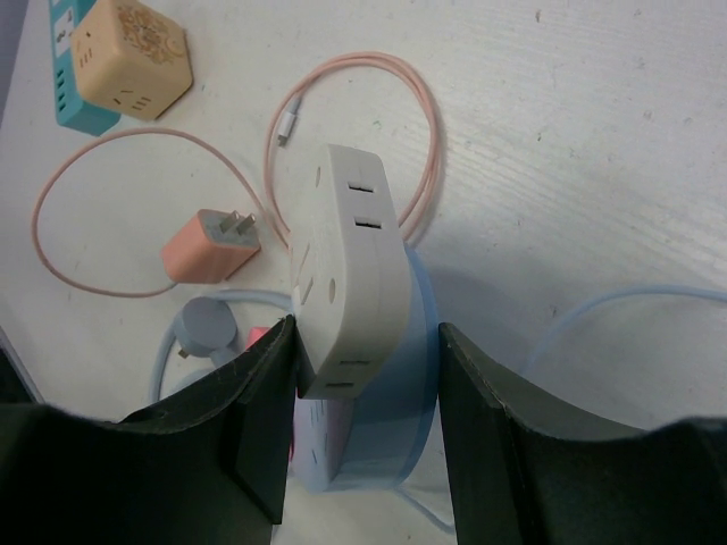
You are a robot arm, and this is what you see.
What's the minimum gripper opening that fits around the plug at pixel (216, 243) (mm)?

56 millimetres

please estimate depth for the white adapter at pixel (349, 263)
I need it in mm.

99 millimetres

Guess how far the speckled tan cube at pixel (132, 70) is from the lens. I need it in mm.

293 millimetres

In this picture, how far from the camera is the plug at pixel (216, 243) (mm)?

253 millimetres

